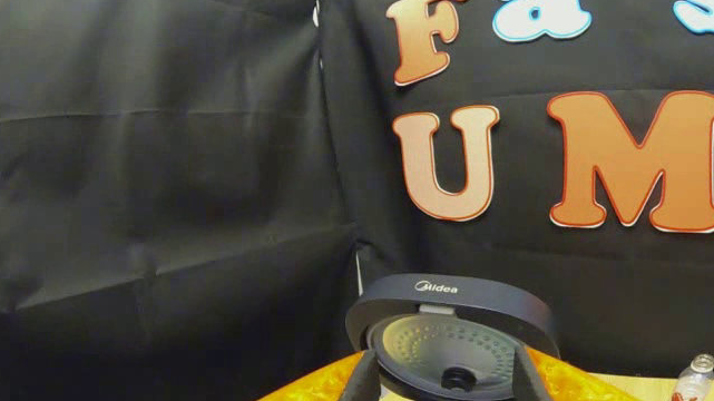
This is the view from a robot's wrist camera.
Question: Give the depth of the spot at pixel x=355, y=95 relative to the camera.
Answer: Approximately 1.068 metres

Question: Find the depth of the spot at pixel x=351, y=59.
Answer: Approximately 1.061 metres

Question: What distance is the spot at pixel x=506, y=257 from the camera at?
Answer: Approximately 0.760 metres

